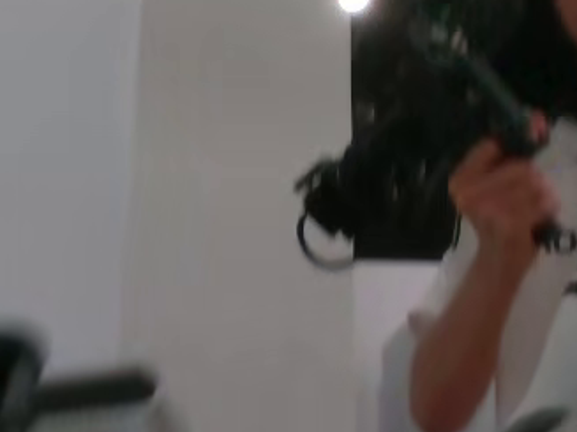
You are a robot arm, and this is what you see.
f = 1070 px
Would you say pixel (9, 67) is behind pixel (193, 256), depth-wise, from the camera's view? No.
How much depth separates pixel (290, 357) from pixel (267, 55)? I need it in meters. That's about 0.25 meters.
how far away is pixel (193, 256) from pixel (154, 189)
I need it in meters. Approximately 0.14 meters.
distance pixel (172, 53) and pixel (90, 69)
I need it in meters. Just about 1.07 meters.
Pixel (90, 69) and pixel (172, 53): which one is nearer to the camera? Pixel (90, 69) is in front.
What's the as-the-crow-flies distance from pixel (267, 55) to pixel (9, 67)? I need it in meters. Best guess: 1.11 meters.
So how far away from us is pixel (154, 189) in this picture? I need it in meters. I'd estimate 1.79 meters.
